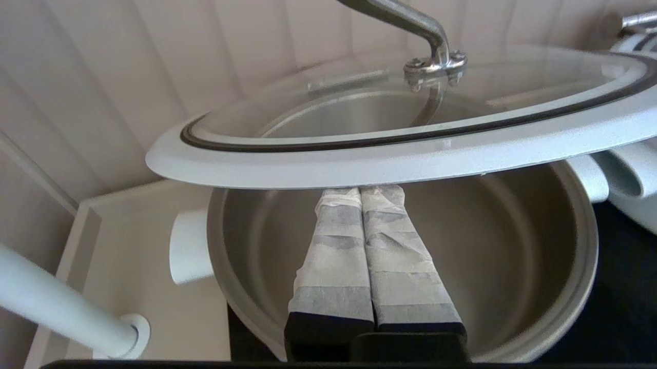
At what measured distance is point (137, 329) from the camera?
35.8 cm

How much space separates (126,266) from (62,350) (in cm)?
10.3

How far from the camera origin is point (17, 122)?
0.379 meters

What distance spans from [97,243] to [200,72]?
0.884 ft

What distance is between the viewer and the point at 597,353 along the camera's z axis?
29.7 centimetres

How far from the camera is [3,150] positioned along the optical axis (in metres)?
0.389

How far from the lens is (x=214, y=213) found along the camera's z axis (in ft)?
0.982

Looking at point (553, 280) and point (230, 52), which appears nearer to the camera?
point (553, 280)

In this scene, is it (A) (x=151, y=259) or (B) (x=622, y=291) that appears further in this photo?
(A) (x=151, y=259)

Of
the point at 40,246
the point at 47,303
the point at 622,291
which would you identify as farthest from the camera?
the point at 40,246

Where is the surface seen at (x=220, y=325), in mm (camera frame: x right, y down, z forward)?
(-118, 146, 353)

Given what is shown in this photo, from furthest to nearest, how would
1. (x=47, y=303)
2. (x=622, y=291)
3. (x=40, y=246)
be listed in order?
(x=40, y=246) → (x=622, y=291) → (x=47, y=303)

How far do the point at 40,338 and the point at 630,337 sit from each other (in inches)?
22.13

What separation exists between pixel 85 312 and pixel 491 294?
0.363 m

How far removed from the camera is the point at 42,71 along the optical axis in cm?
34.9

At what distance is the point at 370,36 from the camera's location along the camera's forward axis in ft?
1.361

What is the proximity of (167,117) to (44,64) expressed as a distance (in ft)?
0.408

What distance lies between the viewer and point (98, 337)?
309 mm

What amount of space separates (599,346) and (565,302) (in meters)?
0.136

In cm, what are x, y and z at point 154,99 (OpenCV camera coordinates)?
(-21.2, -10.5, 40.0)

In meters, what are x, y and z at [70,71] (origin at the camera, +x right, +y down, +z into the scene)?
(-0.280, -0.124, 0.355)

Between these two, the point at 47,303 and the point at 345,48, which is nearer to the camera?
the point at 47,303

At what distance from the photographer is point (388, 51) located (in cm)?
43.1
